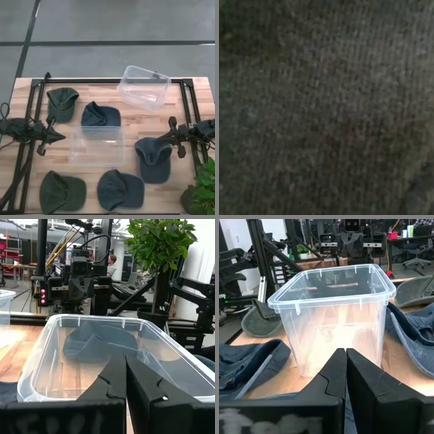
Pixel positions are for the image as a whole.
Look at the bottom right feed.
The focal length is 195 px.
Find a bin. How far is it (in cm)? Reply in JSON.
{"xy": [331, 308], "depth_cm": 27.8}
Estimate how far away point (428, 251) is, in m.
4.370
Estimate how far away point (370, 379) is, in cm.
7.0
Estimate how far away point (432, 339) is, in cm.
38.7
